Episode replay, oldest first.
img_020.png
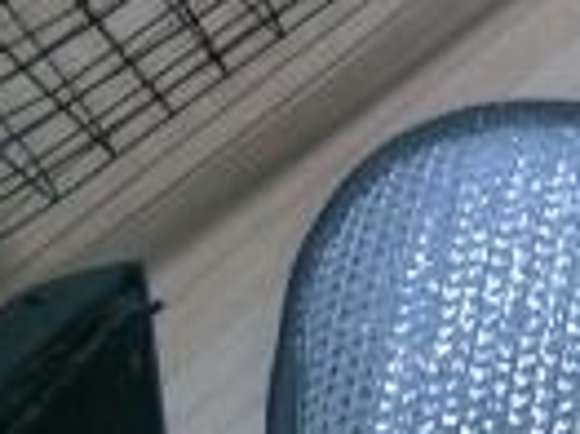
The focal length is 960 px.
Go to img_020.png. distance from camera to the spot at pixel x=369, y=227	6.9 in
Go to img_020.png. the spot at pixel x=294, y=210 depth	7.5 in
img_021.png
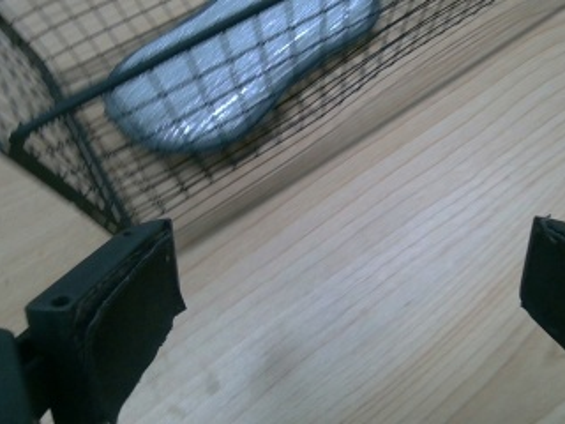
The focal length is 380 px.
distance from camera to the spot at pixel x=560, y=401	5.3 in
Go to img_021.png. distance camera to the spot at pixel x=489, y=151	7.3 in
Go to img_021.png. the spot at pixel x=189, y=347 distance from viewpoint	6.5 in
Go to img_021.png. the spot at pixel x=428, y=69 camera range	8.4 in
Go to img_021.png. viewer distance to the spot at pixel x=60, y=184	5.3 in
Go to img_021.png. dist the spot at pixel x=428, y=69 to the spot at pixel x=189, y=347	7.5 in
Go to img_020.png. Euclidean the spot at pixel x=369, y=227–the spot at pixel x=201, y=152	1.7 in
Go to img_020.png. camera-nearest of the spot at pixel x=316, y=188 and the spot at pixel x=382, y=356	the spot at pixel x=382, y=356
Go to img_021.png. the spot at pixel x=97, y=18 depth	10.5 in
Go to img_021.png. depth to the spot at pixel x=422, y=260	6.5 in
